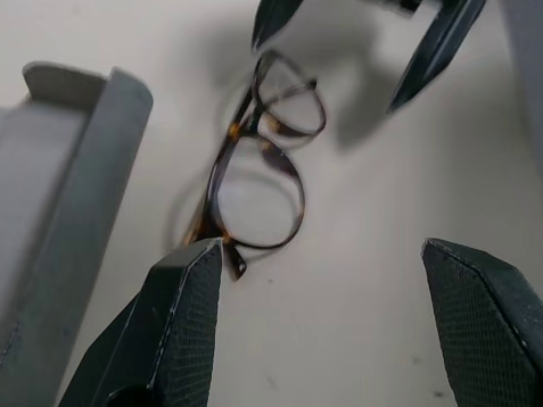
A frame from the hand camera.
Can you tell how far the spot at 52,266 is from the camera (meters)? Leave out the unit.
0.144
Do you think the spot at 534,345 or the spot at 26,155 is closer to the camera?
spot at 534,345
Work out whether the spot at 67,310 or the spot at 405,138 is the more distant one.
spot at 405,138
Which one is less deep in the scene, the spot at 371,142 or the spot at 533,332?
spot at 533,332
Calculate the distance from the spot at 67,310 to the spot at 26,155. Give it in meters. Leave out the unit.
0.089
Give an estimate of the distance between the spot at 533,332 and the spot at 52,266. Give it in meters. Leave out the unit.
0.135
